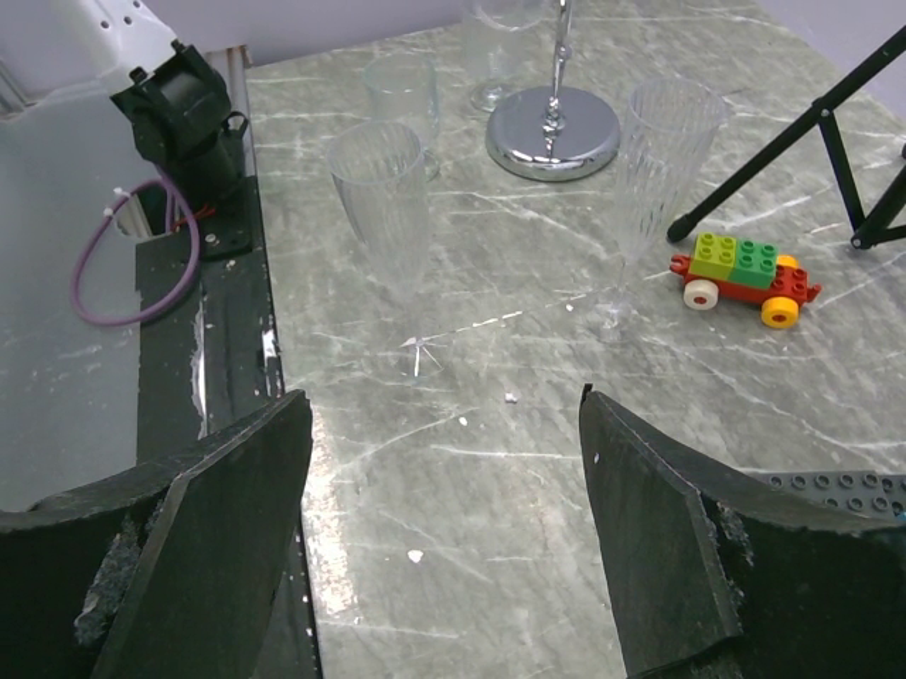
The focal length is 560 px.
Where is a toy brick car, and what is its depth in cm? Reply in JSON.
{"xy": [743, 268], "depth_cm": 45.0}
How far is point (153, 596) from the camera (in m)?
0.076
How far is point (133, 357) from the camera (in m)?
0.486
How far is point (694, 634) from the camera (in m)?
0.075
